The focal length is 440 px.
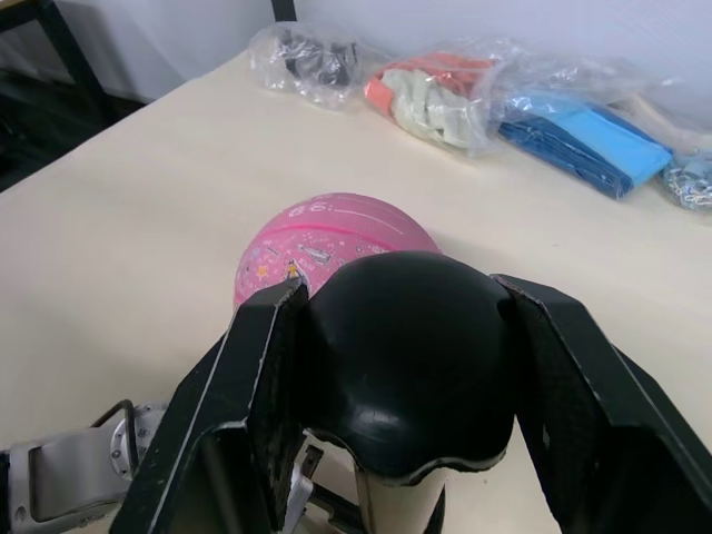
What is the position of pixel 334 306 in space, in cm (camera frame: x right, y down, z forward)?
(-0.4, 0.8, 8.4)

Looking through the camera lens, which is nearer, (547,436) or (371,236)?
(547,436)

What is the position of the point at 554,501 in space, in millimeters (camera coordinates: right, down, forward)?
(32, 39, 70)

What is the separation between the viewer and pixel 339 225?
12.60 inches

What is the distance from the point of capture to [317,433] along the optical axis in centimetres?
7.8

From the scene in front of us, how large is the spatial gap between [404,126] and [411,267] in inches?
23.04

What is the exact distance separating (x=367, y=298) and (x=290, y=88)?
75.4 cm

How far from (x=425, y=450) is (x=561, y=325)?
0.098 feet

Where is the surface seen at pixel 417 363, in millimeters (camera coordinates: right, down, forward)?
(10, 16, 72)

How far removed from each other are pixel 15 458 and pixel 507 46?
2.513ft

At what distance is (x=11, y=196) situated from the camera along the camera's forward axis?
2.185 ft

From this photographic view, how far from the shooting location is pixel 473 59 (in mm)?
677

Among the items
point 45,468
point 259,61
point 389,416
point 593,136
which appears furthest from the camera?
point 259,61

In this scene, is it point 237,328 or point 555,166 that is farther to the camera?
point 555,166

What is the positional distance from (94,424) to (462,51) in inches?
27.95

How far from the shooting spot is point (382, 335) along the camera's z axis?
75mm

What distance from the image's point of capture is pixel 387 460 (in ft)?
0.221

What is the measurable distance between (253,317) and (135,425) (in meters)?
0.282

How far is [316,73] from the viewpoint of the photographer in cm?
71.4

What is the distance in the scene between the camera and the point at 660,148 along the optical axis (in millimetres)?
527

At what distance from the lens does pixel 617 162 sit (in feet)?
1.700

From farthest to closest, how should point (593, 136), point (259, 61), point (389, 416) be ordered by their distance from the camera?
point (259, 61)
point (593, 136)
point (389, 416)

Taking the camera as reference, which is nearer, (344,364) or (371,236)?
(344,364)
